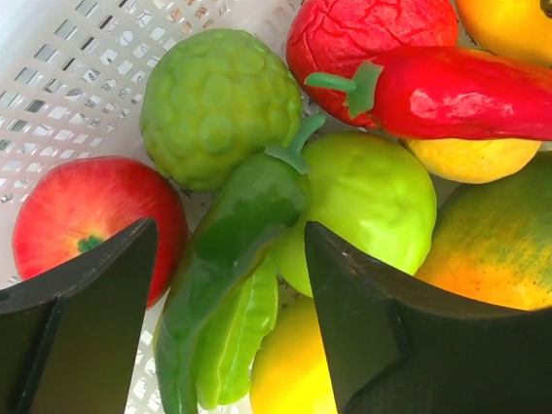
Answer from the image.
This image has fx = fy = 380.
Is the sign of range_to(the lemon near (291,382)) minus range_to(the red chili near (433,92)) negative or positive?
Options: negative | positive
positive
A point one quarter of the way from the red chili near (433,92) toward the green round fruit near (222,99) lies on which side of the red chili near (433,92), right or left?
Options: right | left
left
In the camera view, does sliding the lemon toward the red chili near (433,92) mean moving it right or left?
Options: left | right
right
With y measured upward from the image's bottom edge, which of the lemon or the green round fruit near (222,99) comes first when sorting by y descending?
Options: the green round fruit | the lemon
the green round fruit
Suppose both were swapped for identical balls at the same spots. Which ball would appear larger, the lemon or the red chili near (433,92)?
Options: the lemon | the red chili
the red chili
